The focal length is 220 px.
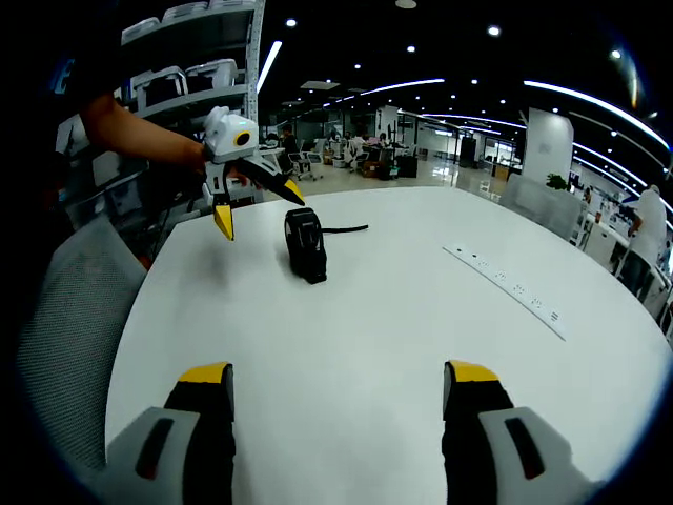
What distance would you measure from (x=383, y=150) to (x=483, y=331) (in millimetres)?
5024

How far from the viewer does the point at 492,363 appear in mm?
184

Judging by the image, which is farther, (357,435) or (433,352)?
(433,352)

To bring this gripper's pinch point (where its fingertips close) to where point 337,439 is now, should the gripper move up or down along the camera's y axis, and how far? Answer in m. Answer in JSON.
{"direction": "down", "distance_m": 0.081}

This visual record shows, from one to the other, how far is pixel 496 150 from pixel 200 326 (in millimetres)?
6931

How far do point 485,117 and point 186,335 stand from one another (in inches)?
288.62

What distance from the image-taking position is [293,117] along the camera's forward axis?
209.14 inches

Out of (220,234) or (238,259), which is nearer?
(238,259)

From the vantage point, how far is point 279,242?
41.5 cm

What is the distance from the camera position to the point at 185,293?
279mm

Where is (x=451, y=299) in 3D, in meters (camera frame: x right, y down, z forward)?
(0.154, 0.055, 0.279)

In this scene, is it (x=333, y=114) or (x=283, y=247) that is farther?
(x=333, y=114)

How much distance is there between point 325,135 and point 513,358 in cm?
659.4

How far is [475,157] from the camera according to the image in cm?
502.0

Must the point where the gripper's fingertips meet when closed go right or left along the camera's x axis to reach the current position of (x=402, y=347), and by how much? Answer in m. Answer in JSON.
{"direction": "right", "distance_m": 0.061}

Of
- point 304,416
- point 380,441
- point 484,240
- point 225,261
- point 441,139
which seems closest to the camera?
point 380,441

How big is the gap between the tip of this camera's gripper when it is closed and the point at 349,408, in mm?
74

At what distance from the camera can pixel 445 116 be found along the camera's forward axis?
4.972m

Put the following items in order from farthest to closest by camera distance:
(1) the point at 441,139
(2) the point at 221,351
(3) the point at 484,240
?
(1) the point at 441,139, (3) the point at 484,240, (2) the point at 221,351

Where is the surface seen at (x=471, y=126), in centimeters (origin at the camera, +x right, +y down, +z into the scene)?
(383.5, -389.1, 482.0)

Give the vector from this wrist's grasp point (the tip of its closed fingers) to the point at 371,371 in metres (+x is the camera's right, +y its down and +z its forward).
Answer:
(0.026, 0.046, 0.067)

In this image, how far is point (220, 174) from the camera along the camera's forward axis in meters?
0.276

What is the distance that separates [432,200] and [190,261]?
72.2 centimetres

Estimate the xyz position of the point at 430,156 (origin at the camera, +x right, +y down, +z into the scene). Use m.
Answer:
(2.487, -2.859, 5.319)

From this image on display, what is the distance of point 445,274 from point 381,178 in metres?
4.725

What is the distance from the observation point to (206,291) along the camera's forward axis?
0.931 ft

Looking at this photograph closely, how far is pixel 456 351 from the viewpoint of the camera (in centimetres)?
20.5
